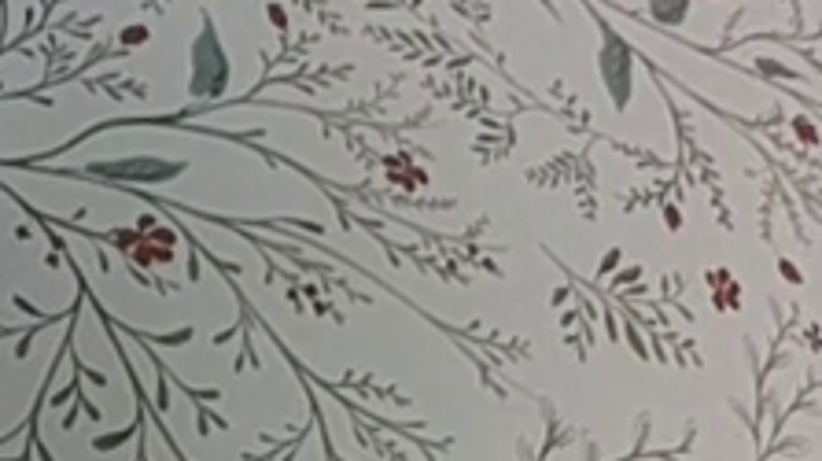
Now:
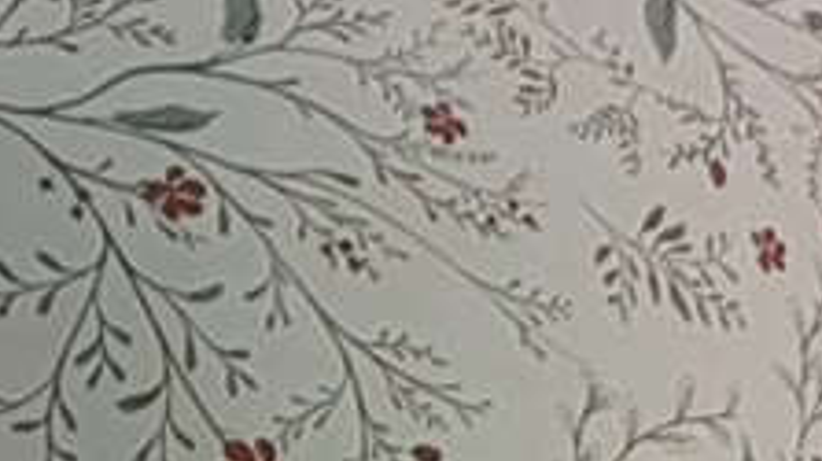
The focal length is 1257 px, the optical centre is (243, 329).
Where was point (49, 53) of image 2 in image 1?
[25, 106]
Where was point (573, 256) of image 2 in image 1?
[531, 298]
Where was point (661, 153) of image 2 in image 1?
[617, 197]
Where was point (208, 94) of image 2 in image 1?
[177, 145]
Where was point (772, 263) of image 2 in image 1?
[726, 302]
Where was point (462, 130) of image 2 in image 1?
[423, 178]
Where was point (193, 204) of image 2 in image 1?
[164, 251]
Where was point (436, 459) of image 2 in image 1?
out of view
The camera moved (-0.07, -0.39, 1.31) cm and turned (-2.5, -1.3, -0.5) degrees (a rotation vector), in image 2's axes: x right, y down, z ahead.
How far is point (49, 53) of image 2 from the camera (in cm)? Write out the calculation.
Match in image 1: (25, 106)
Lens distortion: small
Corrected for the turn = (25, 106) rotated by (2.5, 1.3, 0.5) degrees = (55, 48)
Disparity in x = 55 - 49 = 6 px, too small to triangulate
Depth ≈ 32.8 cm
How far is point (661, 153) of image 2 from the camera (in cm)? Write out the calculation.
Match in image 1: (617, 197)
Lens distortion: too large to triangulate
Depth ≈ 39.6 cm
